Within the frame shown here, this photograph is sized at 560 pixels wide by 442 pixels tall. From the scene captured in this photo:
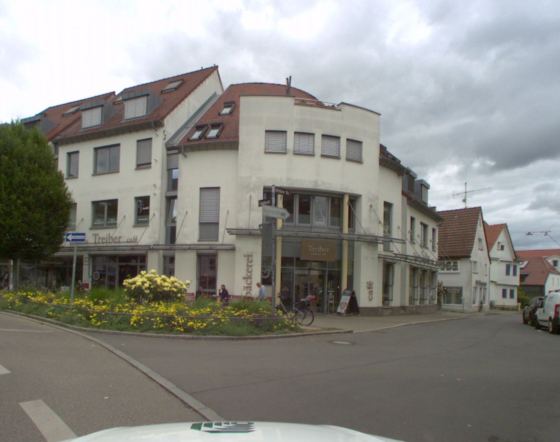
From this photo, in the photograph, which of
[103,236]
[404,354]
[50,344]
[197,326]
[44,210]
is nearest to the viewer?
[50,344]

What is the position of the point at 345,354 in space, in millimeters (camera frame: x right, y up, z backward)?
(1299, -2694, -7924)

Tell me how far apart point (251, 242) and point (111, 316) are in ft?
32.7

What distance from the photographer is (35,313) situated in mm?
11719

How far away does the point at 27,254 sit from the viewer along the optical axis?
1697cm

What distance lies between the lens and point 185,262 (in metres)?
19.5

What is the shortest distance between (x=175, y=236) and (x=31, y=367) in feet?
50.7

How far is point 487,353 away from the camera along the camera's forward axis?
31.3 feet

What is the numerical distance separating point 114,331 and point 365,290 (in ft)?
48.4

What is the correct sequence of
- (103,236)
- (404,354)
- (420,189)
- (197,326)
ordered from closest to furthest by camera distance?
(404,354) → (197,326) → (103,236) → (420,189)

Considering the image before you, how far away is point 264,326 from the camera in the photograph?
417 inches

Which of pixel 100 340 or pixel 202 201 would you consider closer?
pixel 100 340

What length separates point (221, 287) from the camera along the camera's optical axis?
1905cm

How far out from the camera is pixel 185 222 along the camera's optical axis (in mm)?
19903

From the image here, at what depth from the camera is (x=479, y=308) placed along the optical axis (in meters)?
37.6

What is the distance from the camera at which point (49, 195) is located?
16870 millimetres

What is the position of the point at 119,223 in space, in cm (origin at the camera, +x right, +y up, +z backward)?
(-920, -8, -2115)

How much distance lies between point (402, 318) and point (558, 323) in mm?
6033

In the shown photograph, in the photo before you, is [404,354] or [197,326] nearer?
[404,354]

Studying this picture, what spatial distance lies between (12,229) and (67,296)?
5124 mm

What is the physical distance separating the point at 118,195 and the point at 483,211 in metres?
34.0

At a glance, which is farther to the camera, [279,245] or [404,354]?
[279,245]

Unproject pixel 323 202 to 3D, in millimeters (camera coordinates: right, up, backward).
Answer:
(2398, 1003, -23982)
